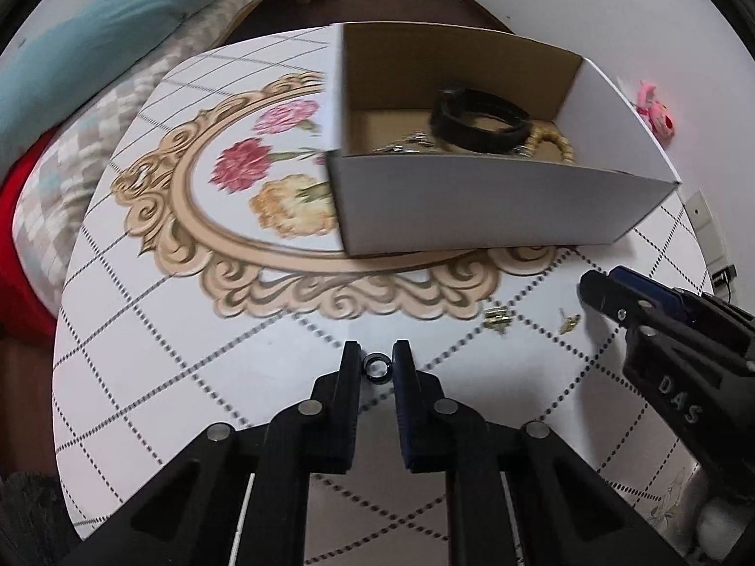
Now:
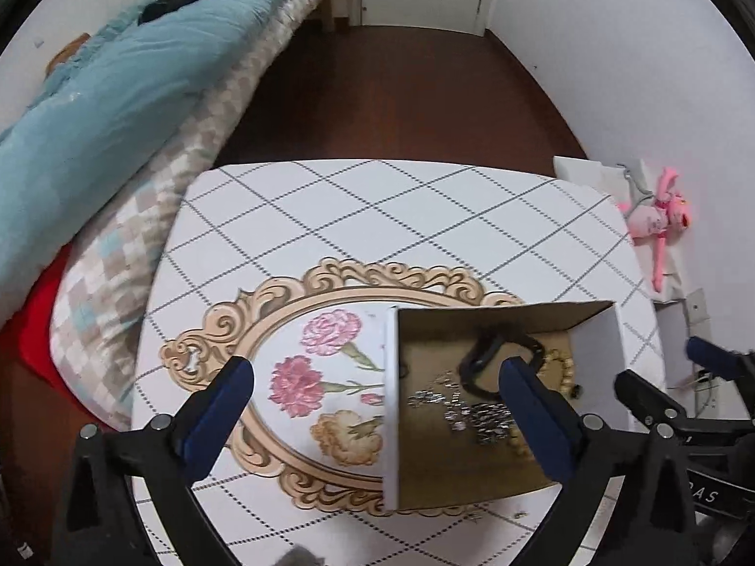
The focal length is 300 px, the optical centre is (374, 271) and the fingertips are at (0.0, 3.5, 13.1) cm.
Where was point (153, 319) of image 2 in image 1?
[113, 162]
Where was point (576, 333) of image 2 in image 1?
[563, 114]
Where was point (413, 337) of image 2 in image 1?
[374, 107]
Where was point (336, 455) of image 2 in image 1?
[279, 225]
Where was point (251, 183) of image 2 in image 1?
[223, 53]
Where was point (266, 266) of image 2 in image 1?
[229, 90]
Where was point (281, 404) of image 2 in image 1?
[221, 184]
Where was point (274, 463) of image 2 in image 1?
[199, 254]
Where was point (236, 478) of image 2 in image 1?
[153, 289]
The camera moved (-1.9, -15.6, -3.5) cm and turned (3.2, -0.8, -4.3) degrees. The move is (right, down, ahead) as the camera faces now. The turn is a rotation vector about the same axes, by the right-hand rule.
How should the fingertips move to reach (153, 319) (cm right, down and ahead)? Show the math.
Match in image 1: (113, 162)
Lens distortion: too large to triangulate
Depth by eye: about 22.9 cm
Right of the camera: about -21.4 cm
Down from the camera: about 4.7 cm
Offset = (right, down, depth) - fingertips = (-21.4, 4.7, 22.9) - (0.0, 3.5, 13.1) = (-21.4, 1.2, 9.8) cm
Would the fingertips close on that exact spot? no
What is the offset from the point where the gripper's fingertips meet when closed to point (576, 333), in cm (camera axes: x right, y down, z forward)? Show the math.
Match in image 1: (563, 114)
Lens distortion: too large to triangulate
Depth by eye: about 21.6 cm
Right of the camera: about 17.8 cm
Down from the camera: about 5.5 cm
Offset = (right, down, depth) - fingertips = (17.8, 5.5, 21.6) - (0.0, 3.5, 13.1) = (17.8, 2.0, 8.5) cm
Would the fingertips close on that exact spot? no
